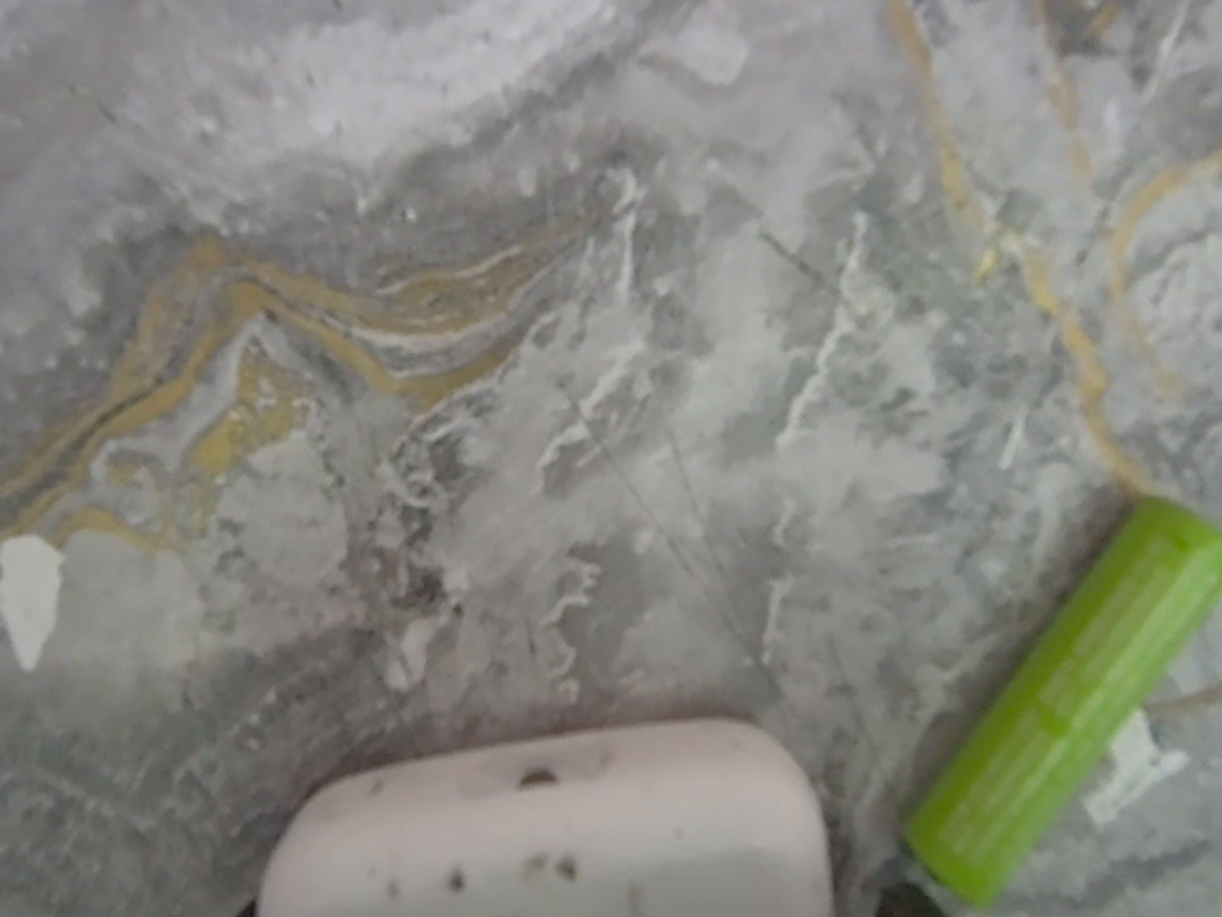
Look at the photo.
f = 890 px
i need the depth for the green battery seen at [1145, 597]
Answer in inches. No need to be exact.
Approximately 3in
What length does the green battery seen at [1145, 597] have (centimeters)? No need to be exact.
Approximately 4cm
